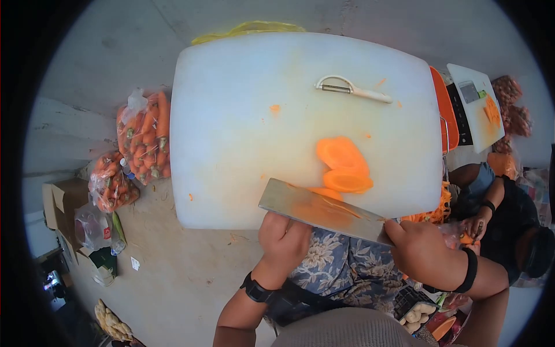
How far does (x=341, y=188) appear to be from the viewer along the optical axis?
27.9 centimetres

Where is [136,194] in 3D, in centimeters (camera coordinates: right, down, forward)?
(-79.2, 5.4, 63.7)

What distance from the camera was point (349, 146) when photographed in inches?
10.62

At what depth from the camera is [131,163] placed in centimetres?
47.7

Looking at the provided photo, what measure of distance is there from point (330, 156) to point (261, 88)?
15.7 centimetres

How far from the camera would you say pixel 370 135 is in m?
0.281

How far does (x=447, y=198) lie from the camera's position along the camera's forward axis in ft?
1.618

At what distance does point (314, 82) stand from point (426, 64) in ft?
1.007

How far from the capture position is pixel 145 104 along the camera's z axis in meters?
0.388

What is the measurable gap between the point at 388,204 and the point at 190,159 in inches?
14.45

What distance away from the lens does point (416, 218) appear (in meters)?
0.531

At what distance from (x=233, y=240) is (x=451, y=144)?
977 millimetres

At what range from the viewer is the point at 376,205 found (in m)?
0.302

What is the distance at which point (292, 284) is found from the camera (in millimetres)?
331

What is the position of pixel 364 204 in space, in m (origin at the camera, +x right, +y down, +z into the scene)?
(0.129, 0.038, 0.302)

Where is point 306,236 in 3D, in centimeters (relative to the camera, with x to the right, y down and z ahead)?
(2.0, 7.9, 25.8)
